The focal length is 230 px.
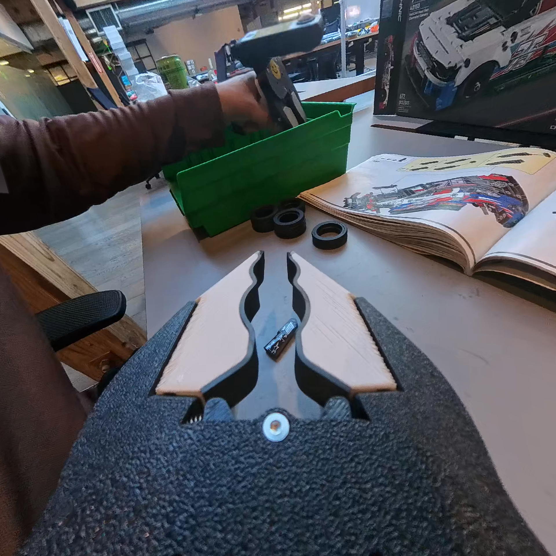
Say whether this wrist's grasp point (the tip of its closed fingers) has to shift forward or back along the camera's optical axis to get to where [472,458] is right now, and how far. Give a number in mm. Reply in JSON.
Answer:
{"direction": "back", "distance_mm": 102}

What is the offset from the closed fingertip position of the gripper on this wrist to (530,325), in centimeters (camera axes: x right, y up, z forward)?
(18.6, -4.9, 1.8)

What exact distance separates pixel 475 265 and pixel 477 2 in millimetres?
493

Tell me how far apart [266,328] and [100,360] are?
963 mm

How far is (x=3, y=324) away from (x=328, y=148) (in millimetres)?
429

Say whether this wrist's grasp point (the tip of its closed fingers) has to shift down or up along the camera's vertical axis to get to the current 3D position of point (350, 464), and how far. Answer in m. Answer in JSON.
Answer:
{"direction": "down", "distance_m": 0.051}

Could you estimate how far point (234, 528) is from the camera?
39mm

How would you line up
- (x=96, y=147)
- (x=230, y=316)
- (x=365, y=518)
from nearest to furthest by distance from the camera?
1. (x=365, y=518)
2. (x=230, y=316)
3. (x=96, y=147)

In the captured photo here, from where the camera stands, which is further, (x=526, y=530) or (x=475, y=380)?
(x=475, y=380)

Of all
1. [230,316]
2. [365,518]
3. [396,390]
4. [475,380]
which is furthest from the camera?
[475,380]

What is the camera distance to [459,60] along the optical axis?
430mm

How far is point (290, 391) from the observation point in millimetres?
174

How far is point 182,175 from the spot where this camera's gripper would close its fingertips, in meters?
0.206

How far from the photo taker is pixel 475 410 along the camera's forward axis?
143 mm

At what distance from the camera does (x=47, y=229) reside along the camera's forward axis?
2709 millimetres

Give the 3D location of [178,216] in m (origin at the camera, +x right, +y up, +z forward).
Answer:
(-0.189, 0.116, 0.443)

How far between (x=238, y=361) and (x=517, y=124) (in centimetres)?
59.4

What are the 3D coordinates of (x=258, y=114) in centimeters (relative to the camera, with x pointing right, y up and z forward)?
(-3.2, 26.8, 38.2)

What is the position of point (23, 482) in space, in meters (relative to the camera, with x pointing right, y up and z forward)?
(-0.177, -0.142, 0.162)

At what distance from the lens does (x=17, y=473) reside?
161mm

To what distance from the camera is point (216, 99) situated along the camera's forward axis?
361 mm

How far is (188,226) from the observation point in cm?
40.8

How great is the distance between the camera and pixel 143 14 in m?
4.932

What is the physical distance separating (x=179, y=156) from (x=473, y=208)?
40.8 centimetres

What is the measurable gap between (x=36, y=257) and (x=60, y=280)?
88mm

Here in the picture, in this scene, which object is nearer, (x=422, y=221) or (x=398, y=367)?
(x=398, y=367)

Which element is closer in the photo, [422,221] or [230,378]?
[230,378]
